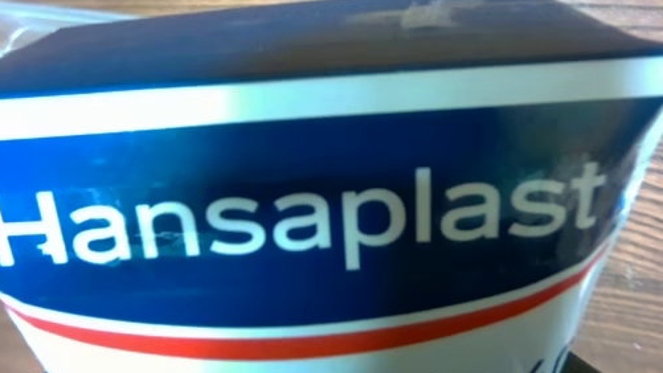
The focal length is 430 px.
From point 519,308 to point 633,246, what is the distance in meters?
0.27

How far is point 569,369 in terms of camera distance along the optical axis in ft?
0.21

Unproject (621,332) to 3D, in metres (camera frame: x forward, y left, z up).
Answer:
(0.271, -0.179, -0.090)

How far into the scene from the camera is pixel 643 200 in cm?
26.1

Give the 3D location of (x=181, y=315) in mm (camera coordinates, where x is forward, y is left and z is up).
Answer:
(49, 17, -15)

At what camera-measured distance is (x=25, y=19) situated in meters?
0.32

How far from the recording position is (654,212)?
0.26m

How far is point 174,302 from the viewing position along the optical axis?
48 mm

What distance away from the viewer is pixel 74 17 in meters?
0.31

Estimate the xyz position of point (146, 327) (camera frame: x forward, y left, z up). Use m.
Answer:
(0.049, 0.021, -0.016)

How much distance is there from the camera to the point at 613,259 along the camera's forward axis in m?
0.27

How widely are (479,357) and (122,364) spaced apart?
0.04m

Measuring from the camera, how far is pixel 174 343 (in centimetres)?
5.0

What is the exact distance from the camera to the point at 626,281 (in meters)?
0.27
